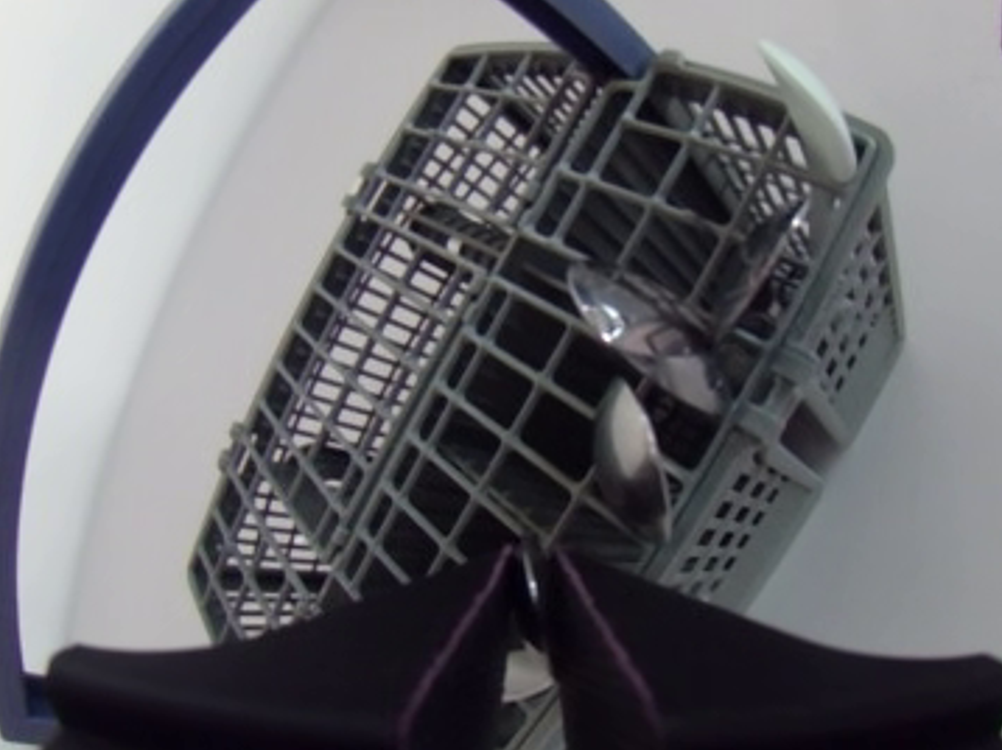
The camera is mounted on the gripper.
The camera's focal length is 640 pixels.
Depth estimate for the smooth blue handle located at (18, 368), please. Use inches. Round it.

3

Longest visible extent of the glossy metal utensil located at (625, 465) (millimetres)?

26

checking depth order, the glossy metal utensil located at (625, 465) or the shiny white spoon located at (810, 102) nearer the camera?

shiny white spoon

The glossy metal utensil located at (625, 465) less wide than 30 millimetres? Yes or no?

yes

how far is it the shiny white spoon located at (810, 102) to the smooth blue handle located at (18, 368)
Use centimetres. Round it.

14

